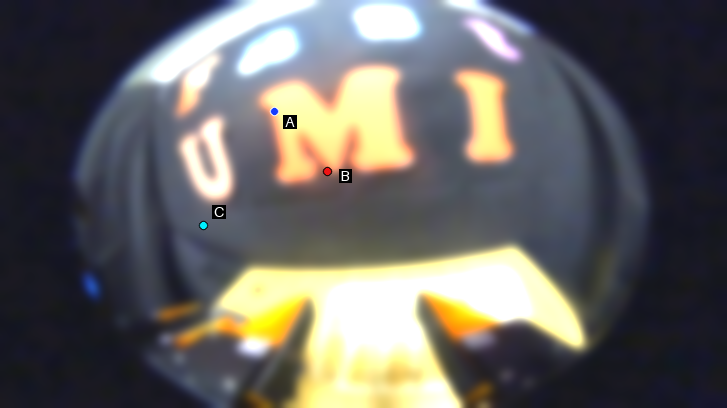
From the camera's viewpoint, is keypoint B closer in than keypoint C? Yes
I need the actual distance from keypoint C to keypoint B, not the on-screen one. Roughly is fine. Approx. 544 mm
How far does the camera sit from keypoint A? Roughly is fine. Approx. 437 mm
